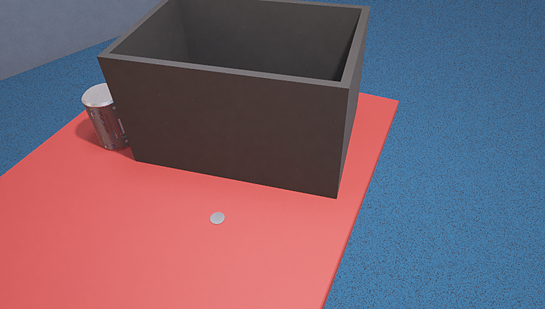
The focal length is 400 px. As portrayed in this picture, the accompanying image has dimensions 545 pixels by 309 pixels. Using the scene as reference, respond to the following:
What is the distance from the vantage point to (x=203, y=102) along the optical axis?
61.3 centimetres

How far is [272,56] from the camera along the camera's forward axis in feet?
2.672

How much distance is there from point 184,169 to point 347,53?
1.225 feet

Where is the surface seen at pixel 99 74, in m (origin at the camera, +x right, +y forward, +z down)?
(-1.121, 2.626, -0.515)

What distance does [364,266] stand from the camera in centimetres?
154.5

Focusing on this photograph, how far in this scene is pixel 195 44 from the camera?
846 millimetres

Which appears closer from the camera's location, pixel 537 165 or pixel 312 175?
pixel 312 175

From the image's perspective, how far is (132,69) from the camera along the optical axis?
0.608 meters

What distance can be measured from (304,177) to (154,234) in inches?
10.02

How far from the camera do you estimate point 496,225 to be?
166.0 cm

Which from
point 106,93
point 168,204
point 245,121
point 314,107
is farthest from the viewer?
point 106,93

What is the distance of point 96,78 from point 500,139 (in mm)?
2378

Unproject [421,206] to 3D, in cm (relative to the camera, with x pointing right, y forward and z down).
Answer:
(64.2, 174.5, 22.6)

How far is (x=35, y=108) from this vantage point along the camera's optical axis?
238.0 centimetres

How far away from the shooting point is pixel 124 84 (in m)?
0.634

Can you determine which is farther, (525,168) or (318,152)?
(525,168)

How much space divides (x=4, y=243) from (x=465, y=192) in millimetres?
1724
